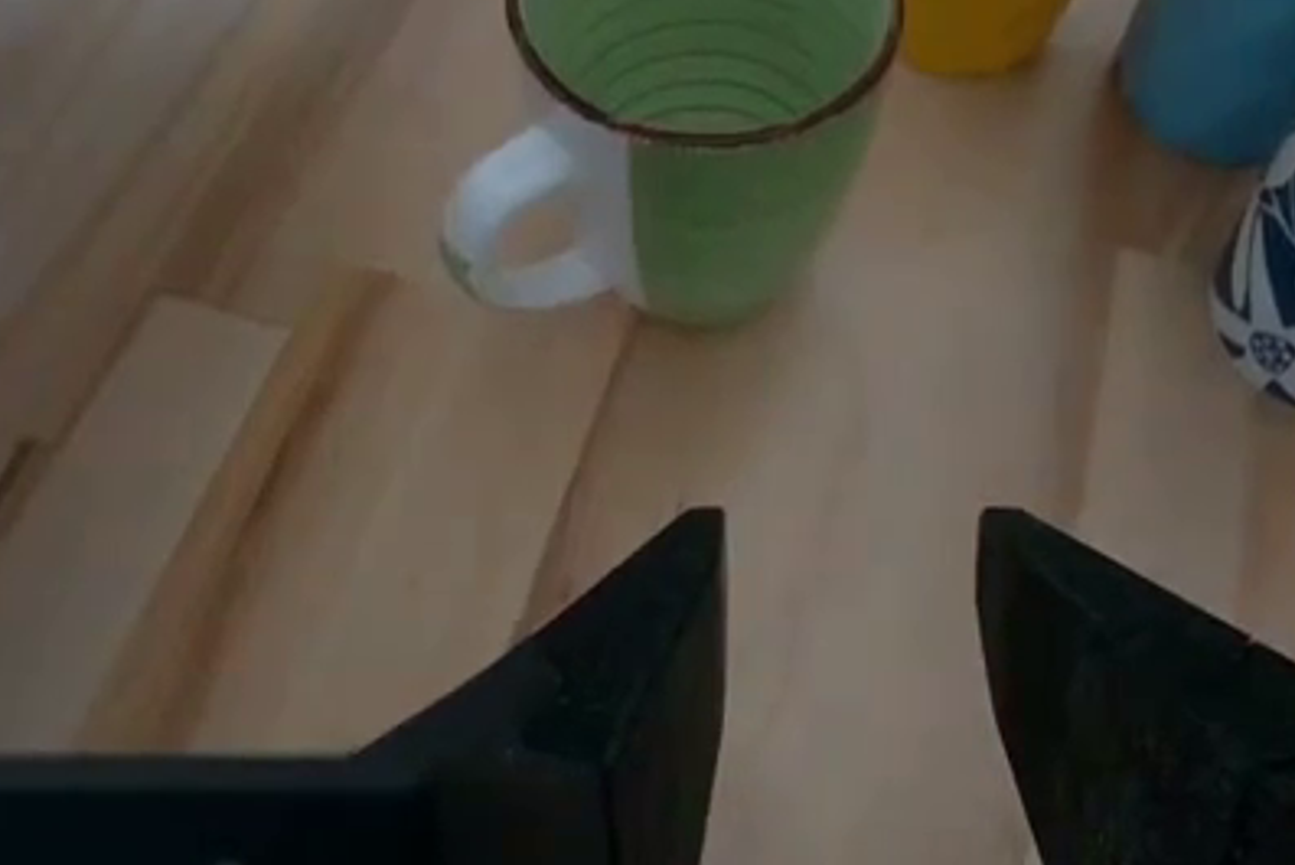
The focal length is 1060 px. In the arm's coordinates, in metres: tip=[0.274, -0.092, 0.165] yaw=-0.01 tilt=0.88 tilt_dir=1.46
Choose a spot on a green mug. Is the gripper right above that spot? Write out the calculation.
Green mug: pixel (696, 79)
Going straight down, the gripper lands at: (735, 810)
Error right in the image ≈ -0.018 m
Error up in the image ≈ 0.175 m
Image right, in the arm's axes = (cos(yaw), sin(yaw)) = (cos(-0.01), sin(-0.01)) = (1.000, -0.010)
Image up, in the arm's axes = (-sin(yaw), cos(yaw)) = (0.010, 1.000)
Move = error right × image right + error up × image up = -0.018 × (1.000, -0.010) + 0.175 × (0.010, 1.000) = (-0.016, 0.175) m
Goal = tip + move = (0.274, -0.092) + (-0.016, 0.175) = (0.258, 0.083) m
Length of the move = √((-0.016)² + 0.175²) = 0.176 m
Lined up (within 0.02 m)? 0.176 ≥ 0.02, so no
